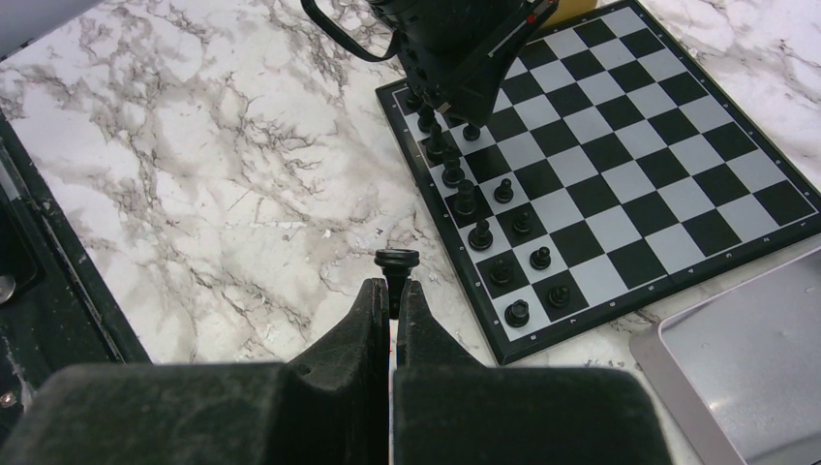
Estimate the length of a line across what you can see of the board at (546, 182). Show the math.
True size ≈ 28.1 cm
Endpoints: (438, 228), (733, 103)
Apparent size = √((733 - 438)² + (228 - 103)²) = 320 px
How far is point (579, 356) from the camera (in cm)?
30.8
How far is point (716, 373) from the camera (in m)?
0.29
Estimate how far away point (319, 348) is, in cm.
8.7
